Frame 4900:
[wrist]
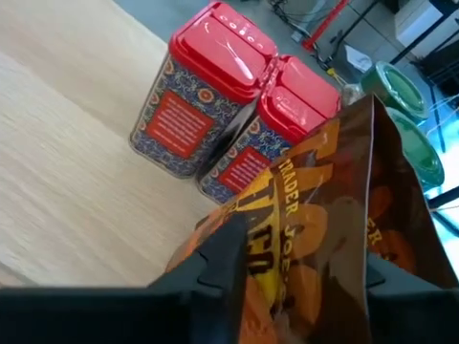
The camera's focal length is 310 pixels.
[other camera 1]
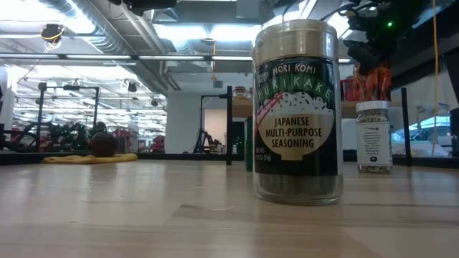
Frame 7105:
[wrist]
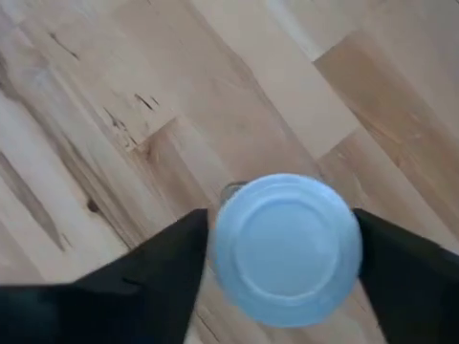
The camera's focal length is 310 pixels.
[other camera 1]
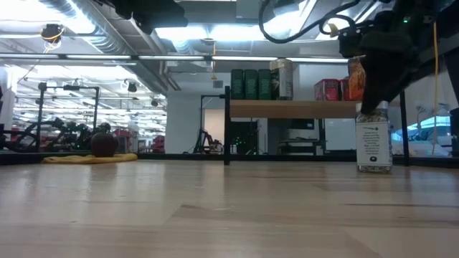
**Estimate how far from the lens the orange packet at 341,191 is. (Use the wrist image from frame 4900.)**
~7.5 cm.

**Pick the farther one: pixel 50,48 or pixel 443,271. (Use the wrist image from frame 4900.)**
Pixel 50,48.

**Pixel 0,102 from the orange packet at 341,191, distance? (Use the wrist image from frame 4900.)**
~18.0 cm.

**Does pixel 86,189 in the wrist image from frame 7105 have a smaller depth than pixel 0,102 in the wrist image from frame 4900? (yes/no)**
No.

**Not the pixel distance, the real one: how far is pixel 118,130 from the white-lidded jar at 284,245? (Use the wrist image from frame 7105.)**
~15.4 cm.

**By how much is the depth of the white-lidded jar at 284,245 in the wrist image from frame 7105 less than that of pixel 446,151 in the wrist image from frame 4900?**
294.4 cm.

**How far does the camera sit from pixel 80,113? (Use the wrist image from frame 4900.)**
~18.8 cm.

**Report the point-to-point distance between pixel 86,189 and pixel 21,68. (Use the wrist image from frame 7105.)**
~9.2 cm.

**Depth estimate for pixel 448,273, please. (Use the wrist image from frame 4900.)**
~8.1 cm.

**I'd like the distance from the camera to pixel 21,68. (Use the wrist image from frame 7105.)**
~21.3 cm.

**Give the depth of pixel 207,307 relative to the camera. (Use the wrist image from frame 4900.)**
~4.6 cm.

